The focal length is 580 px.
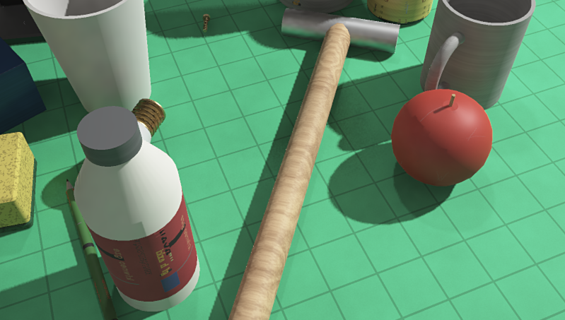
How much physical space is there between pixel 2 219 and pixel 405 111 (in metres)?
0.30

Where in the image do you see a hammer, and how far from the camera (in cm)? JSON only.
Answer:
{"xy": [301, 153], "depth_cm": 44.1}

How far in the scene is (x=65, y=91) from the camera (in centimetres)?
52.4

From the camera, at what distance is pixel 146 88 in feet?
1.65

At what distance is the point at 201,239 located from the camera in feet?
1.39

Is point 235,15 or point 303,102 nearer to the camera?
point 303,102

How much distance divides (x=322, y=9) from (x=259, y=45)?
0.08 m

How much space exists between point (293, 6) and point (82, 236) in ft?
1.03

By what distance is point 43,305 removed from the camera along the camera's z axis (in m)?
0.39

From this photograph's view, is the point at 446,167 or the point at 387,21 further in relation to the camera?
the point at 387,21

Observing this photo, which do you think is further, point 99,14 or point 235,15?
point 235,15

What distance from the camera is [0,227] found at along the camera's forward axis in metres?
0.42

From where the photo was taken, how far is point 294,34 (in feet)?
1.83

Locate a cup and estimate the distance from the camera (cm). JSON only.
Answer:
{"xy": [96, 42], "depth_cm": 42.7}

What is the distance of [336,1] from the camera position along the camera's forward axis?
579 mm

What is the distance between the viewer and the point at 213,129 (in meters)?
0.49

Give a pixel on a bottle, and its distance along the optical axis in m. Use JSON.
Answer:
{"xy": [135, 211], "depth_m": 0.306}

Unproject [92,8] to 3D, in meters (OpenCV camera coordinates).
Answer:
(-0.161, -0.129, 0.491)

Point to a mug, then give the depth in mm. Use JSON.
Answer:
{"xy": [476, 41], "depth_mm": 446}

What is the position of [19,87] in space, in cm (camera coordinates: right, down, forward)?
(-21.6, -6.0, 47.6)

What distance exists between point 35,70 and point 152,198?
0.996 feet
